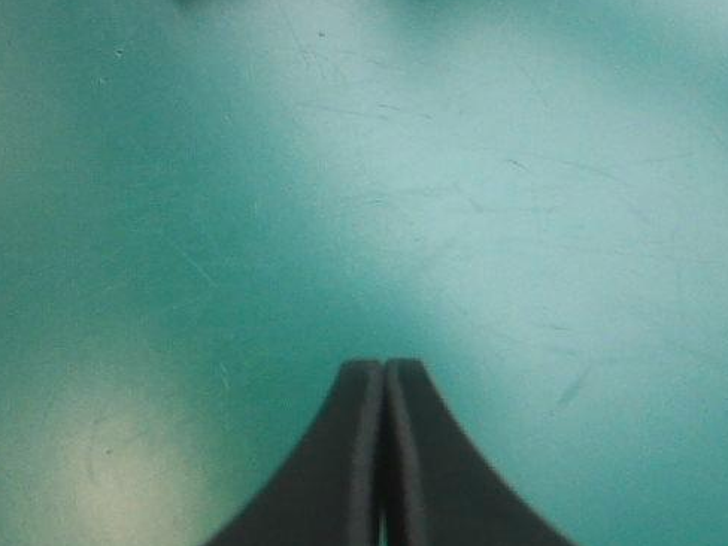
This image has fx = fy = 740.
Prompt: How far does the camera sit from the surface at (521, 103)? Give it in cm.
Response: 30

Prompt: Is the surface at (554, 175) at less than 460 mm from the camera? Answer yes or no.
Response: yes

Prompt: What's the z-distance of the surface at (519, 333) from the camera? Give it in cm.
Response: 30

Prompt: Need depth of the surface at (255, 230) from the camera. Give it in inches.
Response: 12

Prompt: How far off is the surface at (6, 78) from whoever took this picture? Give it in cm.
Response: 32

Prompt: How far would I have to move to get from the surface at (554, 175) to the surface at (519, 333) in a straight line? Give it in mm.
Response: 67

